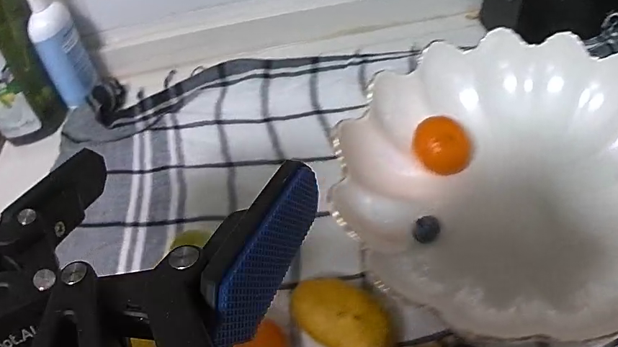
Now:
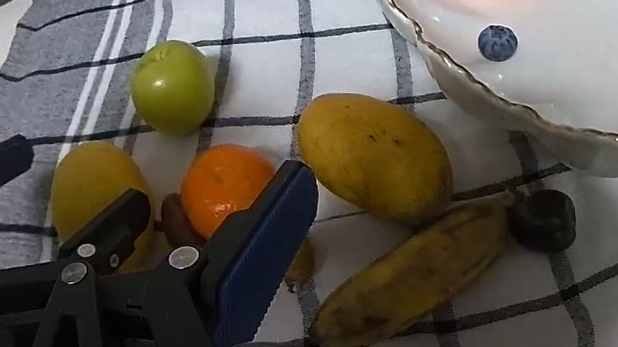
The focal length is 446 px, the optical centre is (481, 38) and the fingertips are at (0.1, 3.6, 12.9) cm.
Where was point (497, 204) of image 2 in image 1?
out of view
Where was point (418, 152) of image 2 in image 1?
[370, 324]
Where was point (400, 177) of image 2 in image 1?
[358, 338]
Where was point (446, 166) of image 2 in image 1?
[389, 331]
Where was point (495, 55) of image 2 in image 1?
[426, 240]
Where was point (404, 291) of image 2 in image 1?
out of view
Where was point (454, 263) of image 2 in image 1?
out of view
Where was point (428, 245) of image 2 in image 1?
out of view
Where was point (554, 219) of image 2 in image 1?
out of view
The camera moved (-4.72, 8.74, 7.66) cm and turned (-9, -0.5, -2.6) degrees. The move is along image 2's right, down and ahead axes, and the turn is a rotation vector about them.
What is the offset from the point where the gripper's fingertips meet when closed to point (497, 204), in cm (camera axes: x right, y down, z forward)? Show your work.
Same point in image 1: out of view, so can't triangulate
Depth by eye ~ 17.9 cm
Right of the camera ~ 0.7 cm
Down from the camera ~ 7.0 cm
Offset = (right, down, depth) - fingertips = (0.7, 7.0, 17.9) - (0.1, 3.6, 12.9) = (0.6, 3.4, 5.0) cm
Would closing now pinch that exact spot? no
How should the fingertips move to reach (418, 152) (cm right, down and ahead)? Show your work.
Same point in image 1: (370, 324)
Lens distortion: too large to triangulate
Depth by eye ~ 17.1 cm
Right of the camera ~ -2.5 cm
Down from the camera ~ 4.5 cm
Offset = (right, down, depth) - fingertips = (-2.5, 4.5, 17.1) - (0.1, 3.6, 12.9) = (-2.6, 0.9, 4.2) cm
Would closing now pinch that exact spot? no
